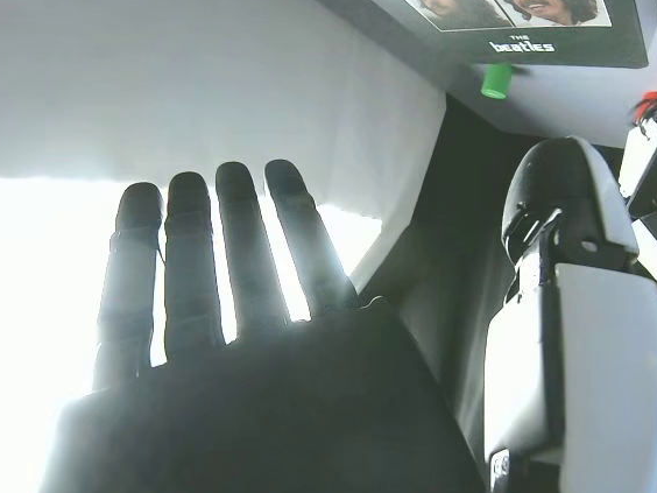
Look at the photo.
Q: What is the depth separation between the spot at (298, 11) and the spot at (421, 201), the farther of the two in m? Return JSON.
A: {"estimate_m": 0.290}
